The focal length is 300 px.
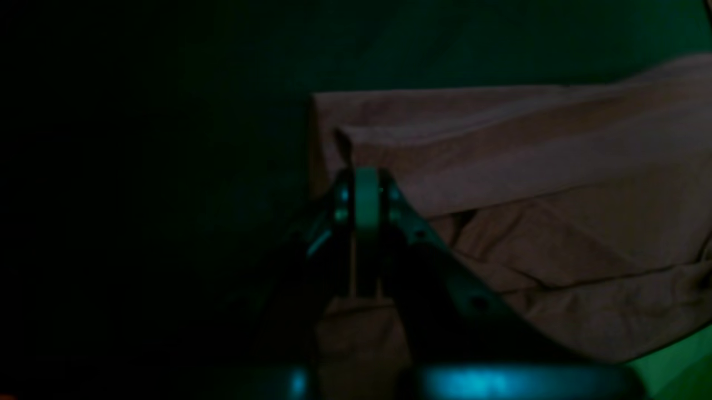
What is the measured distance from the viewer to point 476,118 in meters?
0.233

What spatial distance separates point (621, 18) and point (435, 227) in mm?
249

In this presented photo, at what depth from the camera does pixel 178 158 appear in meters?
0.195

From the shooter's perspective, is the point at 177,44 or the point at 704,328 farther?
the point at 704,328

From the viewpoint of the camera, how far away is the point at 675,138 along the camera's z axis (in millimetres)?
272

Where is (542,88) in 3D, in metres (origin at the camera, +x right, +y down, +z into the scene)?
(0.148, -0.095, 0.247)

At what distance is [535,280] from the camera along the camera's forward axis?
0.830ft

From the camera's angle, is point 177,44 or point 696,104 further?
point 696,104

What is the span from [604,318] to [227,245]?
1.054ft

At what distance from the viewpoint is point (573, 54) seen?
0.251 metres

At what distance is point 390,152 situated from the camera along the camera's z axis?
0.216 metres

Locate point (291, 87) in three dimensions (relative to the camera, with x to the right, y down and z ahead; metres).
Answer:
(-0.048, -0.079, 0.206)

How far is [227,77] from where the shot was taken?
0.198 meters

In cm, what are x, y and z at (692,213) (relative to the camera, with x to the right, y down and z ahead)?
(31.3, 1.0, 28.1)

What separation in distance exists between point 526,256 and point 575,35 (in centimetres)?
19.0

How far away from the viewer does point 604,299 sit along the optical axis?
0.866ft

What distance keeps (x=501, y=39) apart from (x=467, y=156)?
9.8 centimetres

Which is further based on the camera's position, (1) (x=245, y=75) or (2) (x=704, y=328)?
(2) (x=704, y=328)

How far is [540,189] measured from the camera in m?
0.246

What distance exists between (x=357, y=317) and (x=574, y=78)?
26.5 centimetres

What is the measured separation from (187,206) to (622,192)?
351 mm
